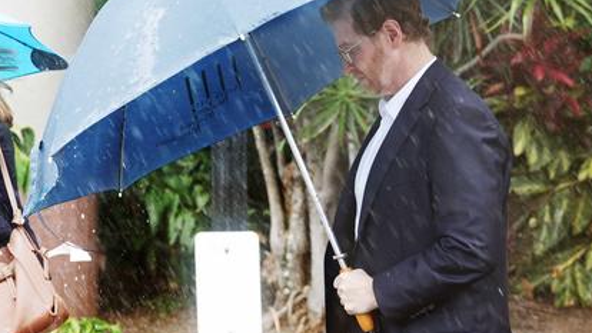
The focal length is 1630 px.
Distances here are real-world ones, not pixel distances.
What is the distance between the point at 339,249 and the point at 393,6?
0.66 m

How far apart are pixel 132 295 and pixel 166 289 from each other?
0.81 ft

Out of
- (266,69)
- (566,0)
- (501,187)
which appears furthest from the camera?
(566,0)

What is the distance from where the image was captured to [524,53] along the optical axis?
1004 cm

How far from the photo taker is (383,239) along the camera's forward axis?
168 inches

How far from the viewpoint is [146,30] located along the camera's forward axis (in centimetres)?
405

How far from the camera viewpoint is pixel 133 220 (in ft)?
33.8

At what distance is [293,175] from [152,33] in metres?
5.79

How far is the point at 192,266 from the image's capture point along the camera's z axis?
10778mm

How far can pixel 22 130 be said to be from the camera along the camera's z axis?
342 inches

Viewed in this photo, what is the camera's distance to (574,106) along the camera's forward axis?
1013cm

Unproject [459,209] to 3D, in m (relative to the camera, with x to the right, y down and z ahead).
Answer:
(0.41, 0.11, 4.08)

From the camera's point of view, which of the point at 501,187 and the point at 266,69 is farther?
the point at 266,69

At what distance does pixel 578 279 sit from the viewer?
10.3 meters

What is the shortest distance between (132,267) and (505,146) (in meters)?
6.75

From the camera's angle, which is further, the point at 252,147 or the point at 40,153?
the point at 252,147

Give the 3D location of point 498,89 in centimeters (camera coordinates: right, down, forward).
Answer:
(126, -48, 1018)

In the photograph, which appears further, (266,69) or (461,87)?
(266,69)

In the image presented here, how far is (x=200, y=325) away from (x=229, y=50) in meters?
0.93

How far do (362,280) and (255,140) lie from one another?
6.10 metres

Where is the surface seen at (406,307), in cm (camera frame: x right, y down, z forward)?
(28, 36, 417)

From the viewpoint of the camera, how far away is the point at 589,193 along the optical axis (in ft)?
33.4

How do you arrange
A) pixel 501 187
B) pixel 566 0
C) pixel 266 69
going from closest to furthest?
1. pixel 501 187
2. pixel 266 69
3. pixel 566 0
